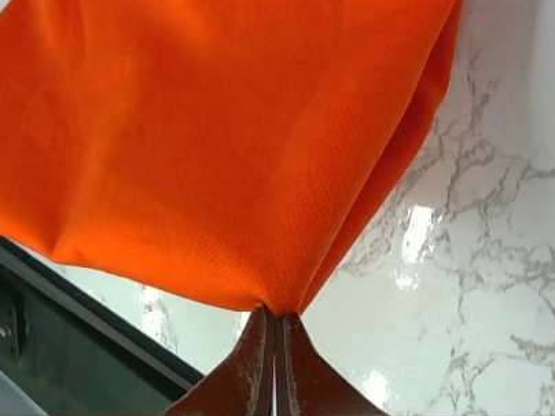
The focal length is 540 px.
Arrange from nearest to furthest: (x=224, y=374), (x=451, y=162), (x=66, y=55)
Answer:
(x=224, y=374)
(x=451, y=162)
(x=66, y=55)

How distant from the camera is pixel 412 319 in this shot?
0.225m

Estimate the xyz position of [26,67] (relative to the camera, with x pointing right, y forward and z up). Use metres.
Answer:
(-0.114, 0.249, 0.063)

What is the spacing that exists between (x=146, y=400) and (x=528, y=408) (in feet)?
0.847

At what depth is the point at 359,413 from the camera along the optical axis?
76 mm

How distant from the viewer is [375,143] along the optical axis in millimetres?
157

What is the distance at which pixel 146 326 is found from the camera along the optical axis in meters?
0.350

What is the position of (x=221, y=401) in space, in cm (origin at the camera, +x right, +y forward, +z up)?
(-0.9, 8.2, -3.0)

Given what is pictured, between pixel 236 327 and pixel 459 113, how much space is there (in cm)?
16.6

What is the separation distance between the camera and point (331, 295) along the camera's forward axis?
0.818 ft

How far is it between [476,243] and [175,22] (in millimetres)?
148

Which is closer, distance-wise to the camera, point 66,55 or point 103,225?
point 103,225

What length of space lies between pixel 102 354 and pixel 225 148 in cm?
26.8

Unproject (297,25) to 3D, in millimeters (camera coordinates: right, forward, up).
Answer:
(7, 193, 64)

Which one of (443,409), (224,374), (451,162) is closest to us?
(224,374)

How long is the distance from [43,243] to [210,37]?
10.3cm

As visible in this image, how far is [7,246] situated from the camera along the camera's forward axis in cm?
45.5

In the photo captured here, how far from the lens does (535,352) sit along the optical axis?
7.72 inches

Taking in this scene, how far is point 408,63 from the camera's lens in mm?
165

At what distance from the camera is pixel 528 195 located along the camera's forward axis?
0.187 meters

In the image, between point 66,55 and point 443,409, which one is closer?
point 443,409

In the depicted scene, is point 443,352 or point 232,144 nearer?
point 232,144

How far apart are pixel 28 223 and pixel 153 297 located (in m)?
0.137
